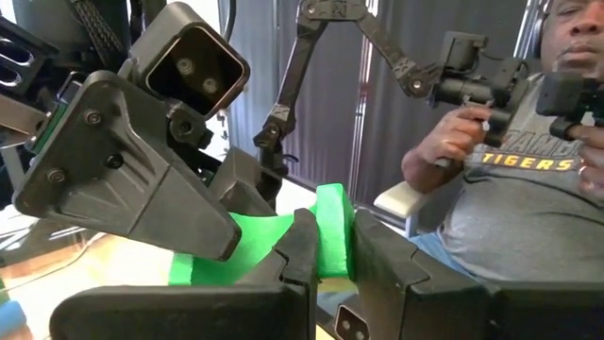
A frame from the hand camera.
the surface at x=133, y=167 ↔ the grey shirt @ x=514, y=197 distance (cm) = 69
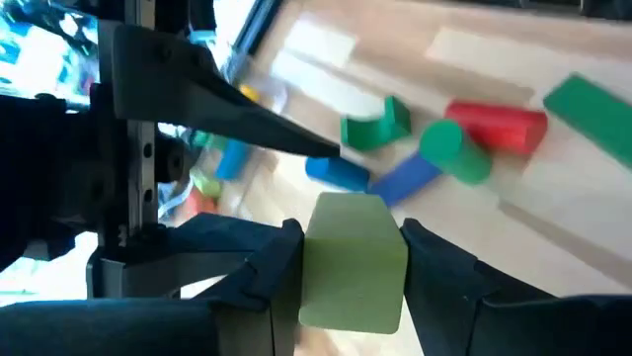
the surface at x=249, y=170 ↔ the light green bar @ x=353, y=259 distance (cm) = 40
